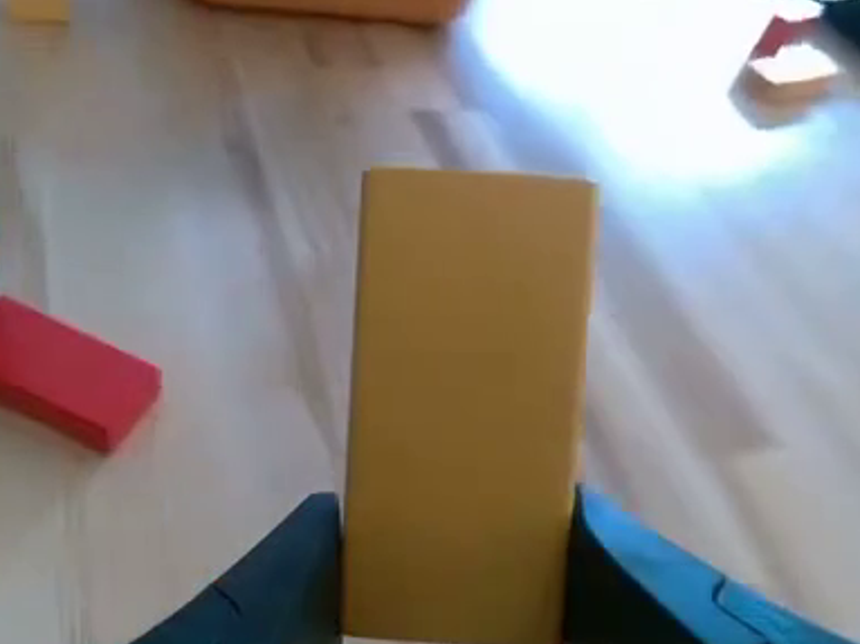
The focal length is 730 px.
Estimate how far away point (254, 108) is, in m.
0.36
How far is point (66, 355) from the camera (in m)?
0.23
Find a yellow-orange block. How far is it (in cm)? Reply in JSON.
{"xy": [477, 238], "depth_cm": 9.2}
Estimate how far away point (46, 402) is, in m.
0.23
